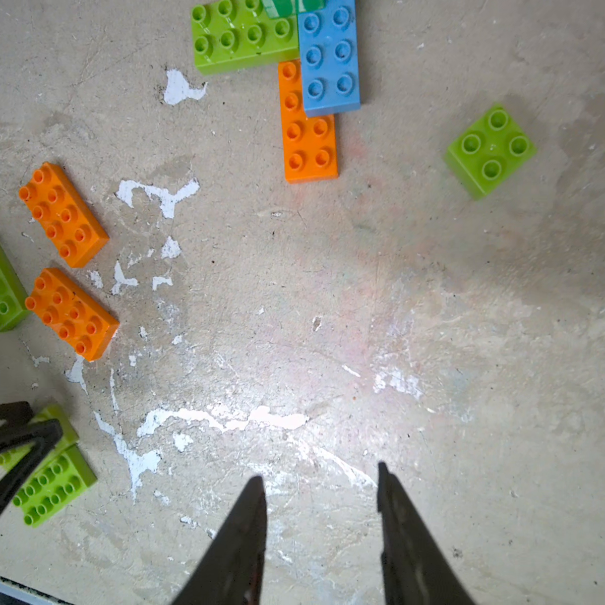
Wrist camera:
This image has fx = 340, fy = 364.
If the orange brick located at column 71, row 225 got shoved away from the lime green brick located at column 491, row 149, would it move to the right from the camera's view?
no
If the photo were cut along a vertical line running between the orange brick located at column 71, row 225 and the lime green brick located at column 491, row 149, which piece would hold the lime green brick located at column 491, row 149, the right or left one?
right
